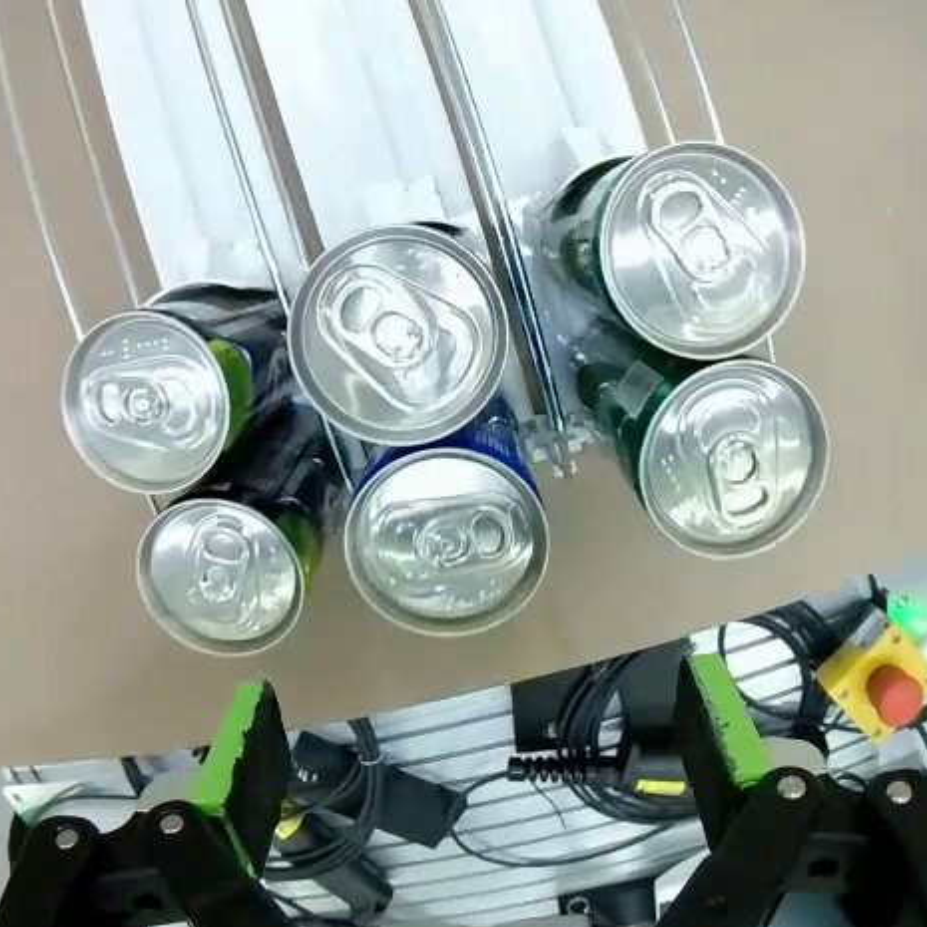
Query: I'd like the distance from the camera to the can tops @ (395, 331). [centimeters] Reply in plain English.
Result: The can tops @ (395, 331) has a depth from the camera of 16.2 cm.
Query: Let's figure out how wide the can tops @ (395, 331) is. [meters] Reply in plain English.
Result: A gripper closing on the can tops @ (395, 331) needs an opening of about 0.050 m.
